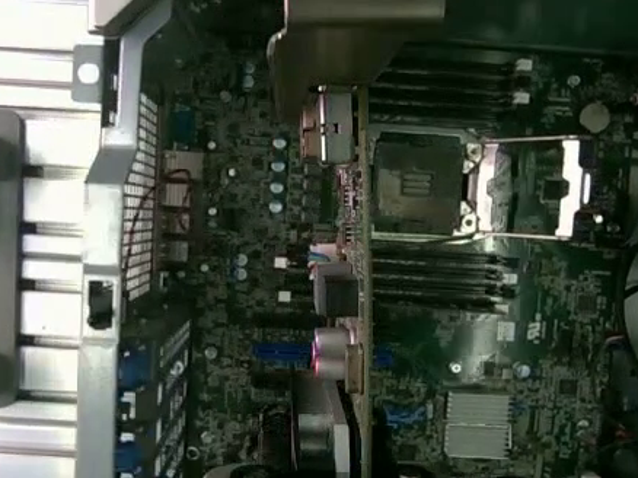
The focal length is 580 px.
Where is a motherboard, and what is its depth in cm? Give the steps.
Pixel: (491, 322)
Endpoints: (173, 253), (610, 277)
Size in pixels = √((610 - 173)² + (277 - 253)²) = 438 px
True size ≈ 29.0 cm
Depth = focal length · true size / size in pixels = 580 · 29.0 / 438 = 38.4 cm
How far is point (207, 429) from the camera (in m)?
0.390
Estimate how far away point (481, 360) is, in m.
0.386
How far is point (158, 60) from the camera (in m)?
0.287
